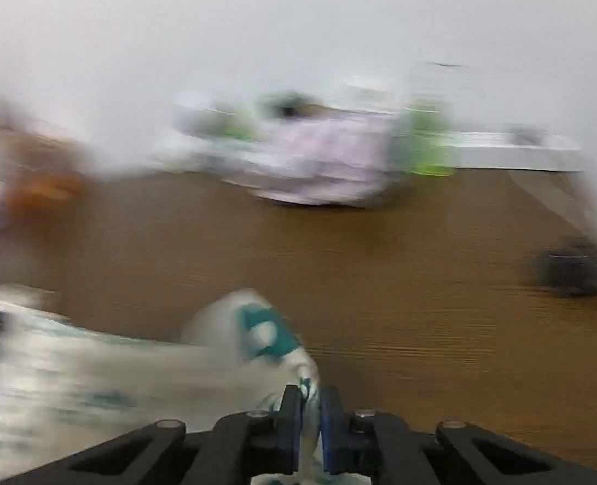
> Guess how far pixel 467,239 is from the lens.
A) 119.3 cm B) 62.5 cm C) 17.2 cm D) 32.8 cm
D) 32.8 cm
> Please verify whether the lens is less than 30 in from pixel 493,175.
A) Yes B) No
A) Yes
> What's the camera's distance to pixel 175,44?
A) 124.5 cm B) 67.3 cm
B) 67.3 cm
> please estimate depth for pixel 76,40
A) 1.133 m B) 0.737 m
B) 0.737 m
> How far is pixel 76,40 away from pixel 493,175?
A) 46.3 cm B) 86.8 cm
B) 86.8 cm
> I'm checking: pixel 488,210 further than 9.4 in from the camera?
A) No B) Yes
B) Yes
